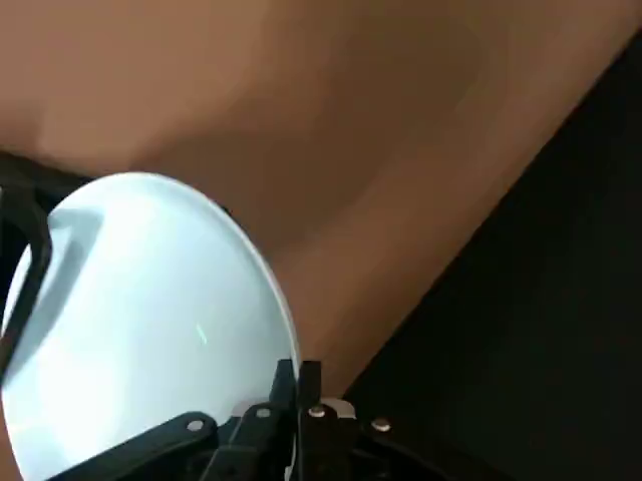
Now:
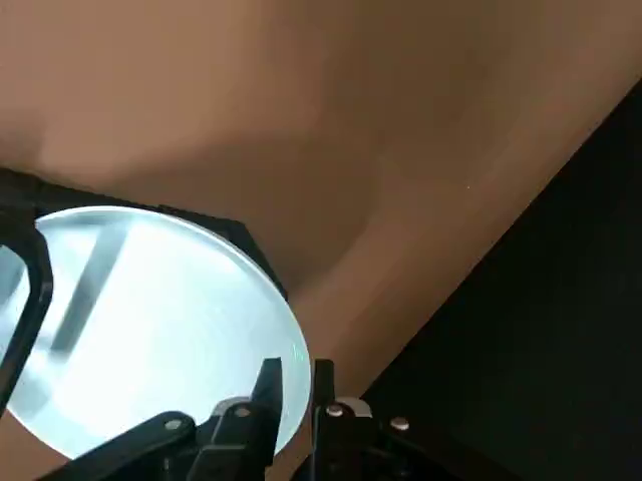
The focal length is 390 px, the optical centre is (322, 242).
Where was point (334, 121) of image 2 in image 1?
[312, 109]
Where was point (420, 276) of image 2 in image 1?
[405, 261]
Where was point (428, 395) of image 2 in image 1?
[418, 379]
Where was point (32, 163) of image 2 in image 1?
[32, 147]
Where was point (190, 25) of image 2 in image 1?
[173, 19]
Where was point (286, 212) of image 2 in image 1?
[270, 197]
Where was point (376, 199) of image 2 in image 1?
[357, 185]
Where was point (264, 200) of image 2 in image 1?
[249, 185]
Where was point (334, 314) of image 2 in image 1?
[322, 299]
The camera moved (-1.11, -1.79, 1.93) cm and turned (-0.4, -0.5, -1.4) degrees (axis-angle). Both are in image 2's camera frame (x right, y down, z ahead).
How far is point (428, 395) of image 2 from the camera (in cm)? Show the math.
Same point in image 1: (418, 379)
Lens distortion: small
Without the rotation = (418, 379) rotated by (0.4, 0.5, 1.4) degrees = (418, 379)
Shift in y = 379 - 395 = -16 px
Pixels from centre = 379 - 242 = 137 px
Depth = (focal length * move down - pixels from centre * move ahead) / shift = (390 * (-1.79) - 137 * 1.93) / (-16) = (-698.1 - 264.41) / (-16) = -962.51 / (-16) = 60.2 cm
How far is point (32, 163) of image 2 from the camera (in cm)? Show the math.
Same point in image 1: (32, 147)
Lens distortion: small
Without the rotation = (32, 147) rotated by (0.4, 0.5, 1.4) degrees = (39, 138)
Shift in y = 138 - 163 = -25 px
Pixels from centre = 138 - 242 = -104 px
Depth = (focal length * move down - pixels from centre * move ahead) / shift = (390 * (-1.79) - (-104) * 1.93) / (-25) = (-698.1 - (-200.72)) / (-25) = -497.38 / (-25) = 19.9 cm
